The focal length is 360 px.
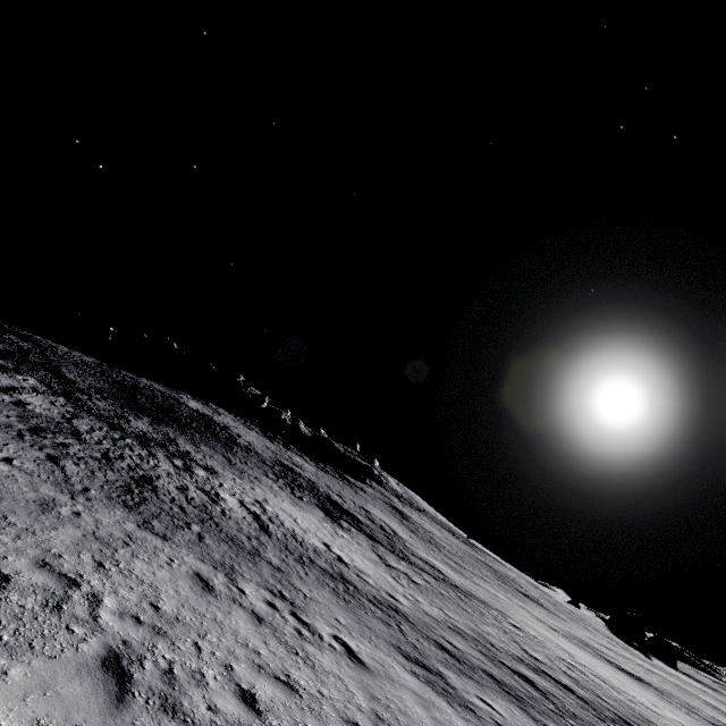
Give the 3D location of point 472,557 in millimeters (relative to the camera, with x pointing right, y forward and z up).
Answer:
(15399, 51062, -27366)

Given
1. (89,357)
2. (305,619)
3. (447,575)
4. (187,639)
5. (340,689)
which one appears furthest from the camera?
(89,357)

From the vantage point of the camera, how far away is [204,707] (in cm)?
486

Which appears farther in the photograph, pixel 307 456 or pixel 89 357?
pixel 307 456

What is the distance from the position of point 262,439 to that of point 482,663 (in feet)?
125

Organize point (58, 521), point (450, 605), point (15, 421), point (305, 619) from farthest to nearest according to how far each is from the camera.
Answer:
point (450, 605) → point (15, 421) → point (305, 619) → point (58, 521)

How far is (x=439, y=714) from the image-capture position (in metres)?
7.91

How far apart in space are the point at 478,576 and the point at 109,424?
38155 mm

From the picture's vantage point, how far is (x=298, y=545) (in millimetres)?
16609

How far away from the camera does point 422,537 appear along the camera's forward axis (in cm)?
4322

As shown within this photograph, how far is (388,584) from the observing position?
18.0 m

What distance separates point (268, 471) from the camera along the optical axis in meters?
31.7

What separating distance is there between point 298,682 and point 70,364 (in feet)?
123

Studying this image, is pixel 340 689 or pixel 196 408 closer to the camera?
pixel 340 689

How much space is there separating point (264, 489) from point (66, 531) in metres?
18.5

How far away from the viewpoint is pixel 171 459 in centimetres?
2042

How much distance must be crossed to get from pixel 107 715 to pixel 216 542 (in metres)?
8.07

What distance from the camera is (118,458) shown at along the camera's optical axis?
51.4 feet

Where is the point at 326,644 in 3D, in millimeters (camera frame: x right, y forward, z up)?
(-870, 8570, -6655)

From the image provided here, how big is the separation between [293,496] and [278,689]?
22959 mm

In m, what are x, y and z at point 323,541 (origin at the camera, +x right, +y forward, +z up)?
(-2.13, 19.75, -9.72)

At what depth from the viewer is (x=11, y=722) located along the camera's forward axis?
351 centimetres

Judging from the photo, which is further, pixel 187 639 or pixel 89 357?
pixel 89 357
